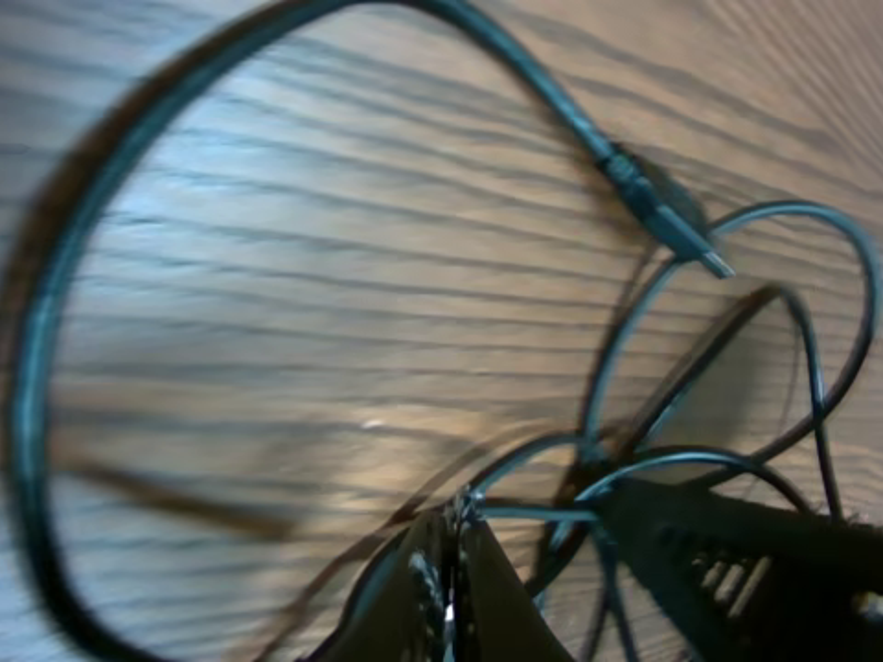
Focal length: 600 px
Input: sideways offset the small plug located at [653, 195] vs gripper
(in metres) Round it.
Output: right: 0.05 m
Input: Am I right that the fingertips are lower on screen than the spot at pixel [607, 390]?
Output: yes
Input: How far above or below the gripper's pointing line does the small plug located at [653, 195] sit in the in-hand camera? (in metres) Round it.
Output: up: 0.04 m
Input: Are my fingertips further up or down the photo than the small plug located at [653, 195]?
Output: down
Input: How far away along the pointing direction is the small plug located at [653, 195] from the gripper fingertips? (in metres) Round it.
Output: about 0.08 m
